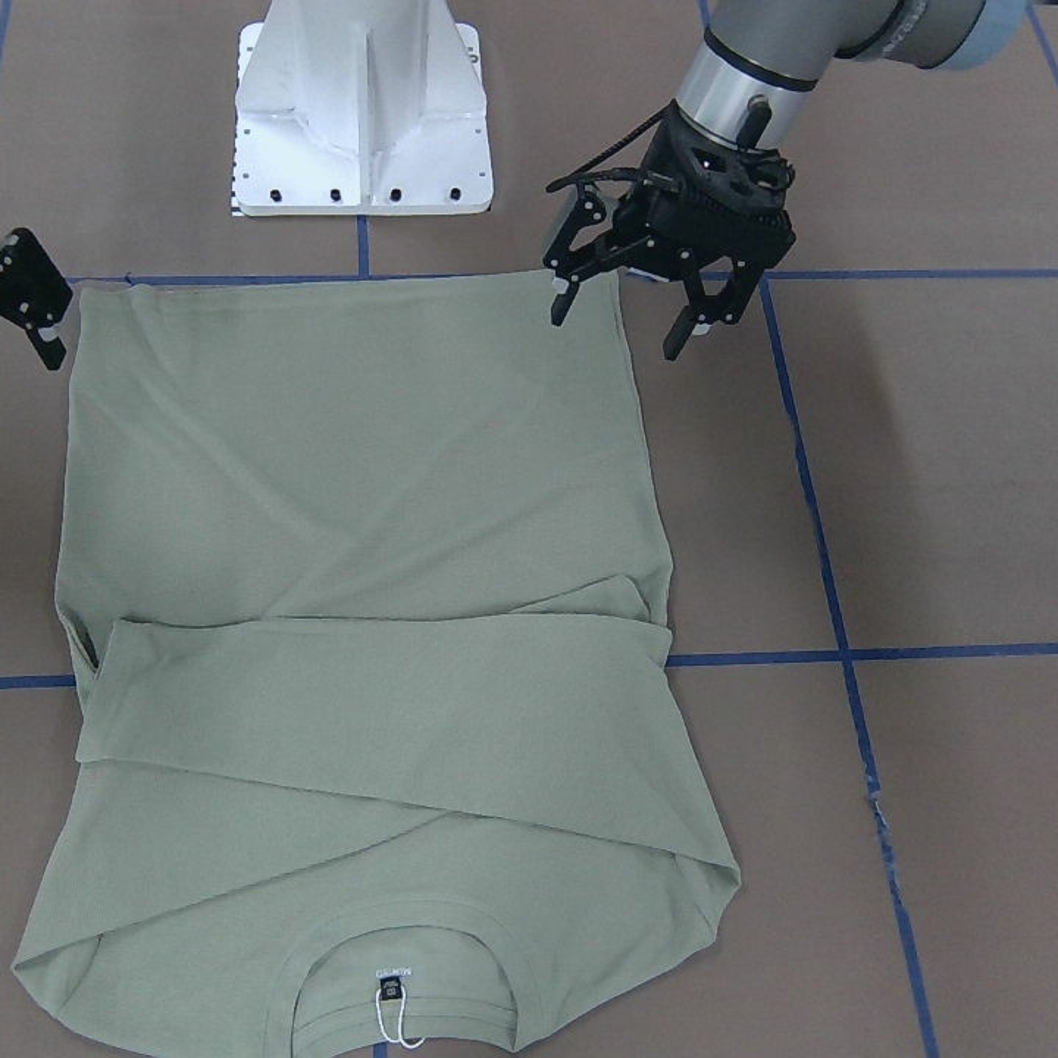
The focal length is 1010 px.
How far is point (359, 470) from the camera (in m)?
0.91
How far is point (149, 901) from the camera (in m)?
0.74
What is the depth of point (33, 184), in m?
1.02
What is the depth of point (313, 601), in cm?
84.2
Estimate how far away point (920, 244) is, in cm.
105.3
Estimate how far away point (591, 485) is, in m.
0.91
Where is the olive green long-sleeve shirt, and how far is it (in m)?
(384, 744), 0.800 m
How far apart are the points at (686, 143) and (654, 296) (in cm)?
37.7
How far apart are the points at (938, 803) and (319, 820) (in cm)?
49.1
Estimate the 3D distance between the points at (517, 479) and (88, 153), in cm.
57.4
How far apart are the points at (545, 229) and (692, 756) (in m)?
0.55
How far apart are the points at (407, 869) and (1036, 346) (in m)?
0.80
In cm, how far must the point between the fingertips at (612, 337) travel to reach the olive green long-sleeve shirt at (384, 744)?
36.0
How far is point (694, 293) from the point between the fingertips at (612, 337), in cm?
7.4
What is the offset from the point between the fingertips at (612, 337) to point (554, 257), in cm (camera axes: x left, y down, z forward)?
5.0, -4.4, -5.8
